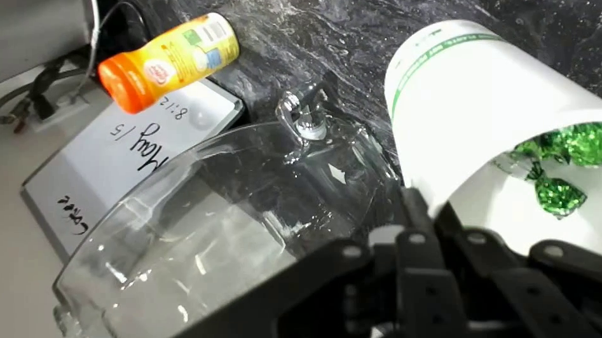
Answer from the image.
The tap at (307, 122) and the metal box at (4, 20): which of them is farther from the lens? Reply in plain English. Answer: From the camera's viewpoint, the farther of the tap at (307, 122) and the metal box at (4, 20) is the metal box.
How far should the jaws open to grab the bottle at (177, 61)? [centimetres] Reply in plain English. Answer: From the image, the width of the bottle at (177, 61) is estimated at 7.0 centimetres.
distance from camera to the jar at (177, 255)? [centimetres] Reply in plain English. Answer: From the viewpoint of this photo, the jar at (177, 255) is 43.8 centimetres away.
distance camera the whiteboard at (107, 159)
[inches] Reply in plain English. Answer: The distance from the camera to the whiteboard at (107, 159) is 31.1 inches.
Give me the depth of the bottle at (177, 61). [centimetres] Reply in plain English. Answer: Along the camera's viewing axis, the bottle at (177, 61) is 59.6 centimetres out.
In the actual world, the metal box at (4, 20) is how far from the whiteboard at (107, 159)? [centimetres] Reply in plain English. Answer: The whiteboard at (107, 159) lies at a distance from the metal box at (4, 20) of about 34.0 centimetres.
